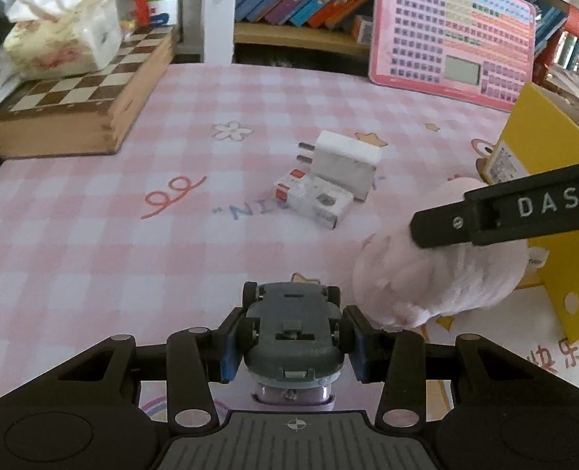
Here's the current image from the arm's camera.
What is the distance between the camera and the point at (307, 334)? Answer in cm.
12.2 cm
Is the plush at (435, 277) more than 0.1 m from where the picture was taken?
yes
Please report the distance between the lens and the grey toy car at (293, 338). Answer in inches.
4.8 in
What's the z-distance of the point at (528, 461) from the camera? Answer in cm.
4.1 cm
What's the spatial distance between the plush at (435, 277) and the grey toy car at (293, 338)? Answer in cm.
7.2 cm
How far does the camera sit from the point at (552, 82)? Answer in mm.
496 mm
